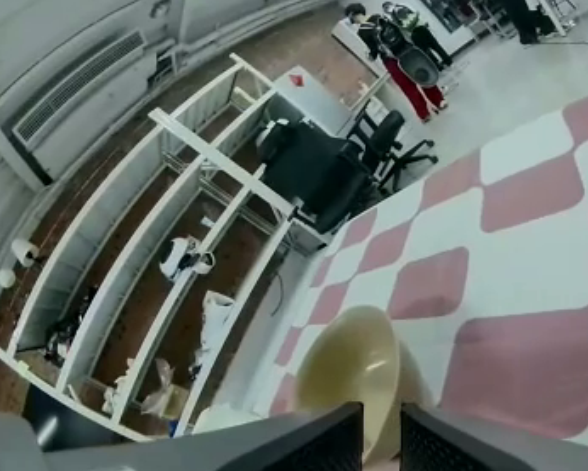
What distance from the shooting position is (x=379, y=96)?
11.141ft

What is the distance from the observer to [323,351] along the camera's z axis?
18.9 centimetres

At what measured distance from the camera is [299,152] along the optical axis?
80.88 inches

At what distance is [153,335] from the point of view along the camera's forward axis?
5.303ft

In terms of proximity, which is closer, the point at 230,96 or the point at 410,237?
the point at 410,237

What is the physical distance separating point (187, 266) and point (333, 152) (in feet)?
4.39

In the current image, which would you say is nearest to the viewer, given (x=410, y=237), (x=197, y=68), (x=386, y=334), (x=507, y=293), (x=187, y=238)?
(x=507, y=293)

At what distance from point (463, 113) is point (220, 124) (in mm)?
2447

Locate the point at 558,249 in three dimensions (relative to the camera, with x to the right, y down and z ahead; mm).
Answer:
(150, 2, 97)

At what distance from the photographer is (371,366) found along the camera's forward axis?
0.17 m

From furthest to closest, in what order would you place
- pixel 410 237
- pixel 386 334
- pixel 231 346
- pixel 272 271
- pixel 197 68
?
pixel 197 68 > pixel 272 271 > pixel 231 346 > pixel 410 237 > pixel 386 334

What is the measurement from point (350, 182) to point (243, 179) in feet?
2.83

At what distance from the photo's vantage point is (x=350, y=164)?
1.93 m

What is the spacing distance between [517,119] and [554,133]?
5.599ft

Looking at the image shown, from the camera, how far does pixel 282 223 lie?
218.5cm

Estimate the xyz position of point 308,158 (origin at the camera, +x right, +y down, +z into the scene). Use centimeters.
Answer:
(9.6, -59.5, 202.5)

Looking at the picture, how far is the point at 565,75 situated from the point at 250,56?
3455mm

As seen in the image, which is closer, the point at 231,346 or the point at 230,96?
the point at 231,346

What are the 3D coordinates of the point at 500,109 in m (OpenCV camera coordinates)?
(1.435, -1.031, 1.438)

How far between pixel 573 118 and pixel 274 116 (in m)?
2.91

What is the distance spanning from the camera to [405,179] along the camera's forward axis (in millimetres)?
2074

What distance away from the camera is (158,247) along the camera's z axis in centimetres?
232.4

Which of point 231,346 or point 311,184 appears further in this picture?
point 231,346
